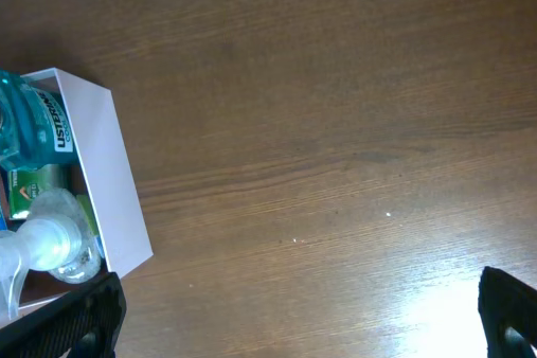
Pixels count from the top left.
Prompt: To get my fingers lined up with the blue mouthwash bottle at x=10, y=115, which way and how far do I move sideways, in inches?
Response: Left by 7.9 in

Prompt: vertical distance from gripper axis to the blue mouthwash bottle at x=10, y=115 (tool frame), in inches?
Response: Up by 0.1 in

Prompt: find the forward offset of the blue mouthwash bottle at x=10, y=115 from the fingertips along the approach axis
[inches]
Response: About 6.5 in

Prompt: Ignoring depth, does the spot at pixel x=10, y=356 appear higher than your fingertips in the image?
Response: No

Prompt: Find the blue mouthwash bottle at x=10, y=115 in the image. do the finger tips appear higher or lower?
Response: Lower

